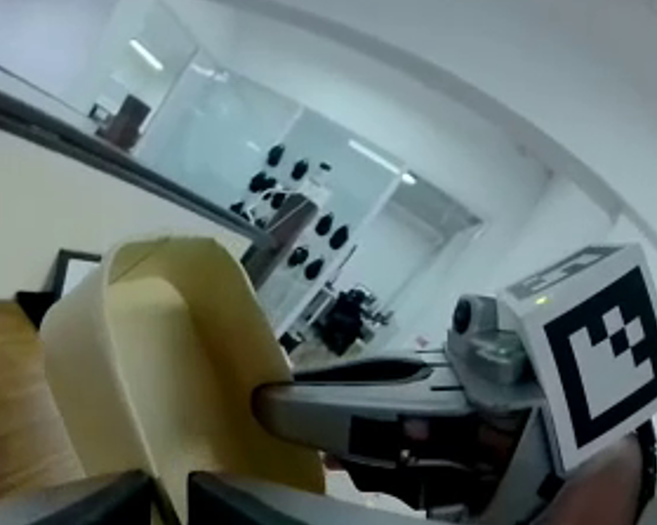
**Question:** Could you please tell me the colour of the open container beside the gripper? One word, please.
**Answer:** Yellow

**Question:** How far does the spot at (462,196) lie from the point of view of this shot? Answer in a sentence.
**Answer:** Relative to the camera, the spot at (462,196) sits at a depth of 3.51 metres.

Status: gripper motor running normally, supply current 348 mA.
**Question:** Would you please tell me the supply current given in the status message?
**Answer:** 348 mA

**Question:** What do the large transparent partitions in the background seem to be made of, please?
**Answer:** They seem to be made of glass.

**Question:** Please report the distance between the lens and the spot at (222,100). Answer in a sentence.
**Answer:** The distance between the lens and the spot at (222,100) is 3.91 metres.

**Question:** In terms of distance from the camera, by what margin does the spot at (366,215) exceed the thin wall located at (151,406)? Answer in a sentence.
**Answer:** The additional distance from the camera to the spot at (366,215), beyond the thin wall located at (151,406), is 3.57 metres.

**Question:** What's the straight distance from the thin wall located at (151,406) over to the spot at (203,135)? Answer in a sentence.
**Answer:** As the crow flies, the thin wall located at (151,406) to the spot at (203,135) is 4.24 metres.

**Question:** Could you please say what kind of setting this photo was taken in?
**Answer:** An indoor office or lab

